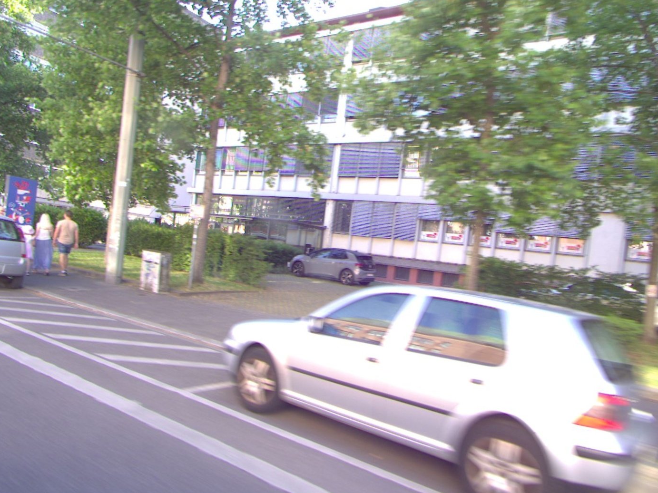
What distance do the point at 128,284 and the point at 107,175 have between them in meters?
7.00

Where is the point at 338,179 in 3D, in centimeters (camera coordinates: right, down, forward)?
(69, -391, 2901)

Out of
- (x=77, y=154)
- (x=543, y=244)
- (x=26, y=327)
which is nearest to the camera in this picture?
(x=26, y=327)

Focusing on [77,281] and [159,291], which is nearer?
[159,291]

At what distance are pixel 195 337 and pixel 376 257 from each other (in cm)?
1940

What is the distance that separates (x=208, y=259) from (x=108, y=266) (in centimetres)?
336

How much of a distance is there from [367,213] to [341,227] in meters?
3.05

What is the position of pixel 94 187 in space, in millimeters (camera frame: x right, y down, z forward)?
(-8784, -2119, 18943)

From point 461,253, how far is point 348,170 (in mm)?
8593

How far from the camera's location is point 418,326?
3.73m

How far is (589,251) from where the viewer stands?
2008 centimetres

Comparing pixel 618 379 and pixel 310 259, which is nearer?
pixel 618 379

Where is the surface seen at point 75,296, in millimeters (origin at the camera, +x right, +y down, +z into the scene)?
(-5721, 1109, 11305)

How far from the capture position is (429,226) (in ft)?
84.6

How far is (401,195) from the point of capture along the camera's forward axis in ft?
85.3

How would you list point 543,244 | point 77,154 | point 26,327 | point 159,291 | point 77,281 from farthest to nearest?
point 543,244
point 77,154
point 77,281
point 159,291
point 26,327

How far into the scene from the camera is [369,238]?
2724cm

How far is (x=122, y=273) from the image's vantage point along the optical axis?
14.0 m

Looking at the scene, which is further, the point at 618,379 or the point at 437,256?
the point at 437,256

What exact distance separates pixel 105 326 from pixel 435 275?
18966 millimetres

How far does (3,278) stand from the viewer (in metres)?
11.6

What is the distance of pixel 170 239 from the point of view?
22.4 metres

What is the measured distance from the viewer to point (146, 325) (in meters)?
8.84
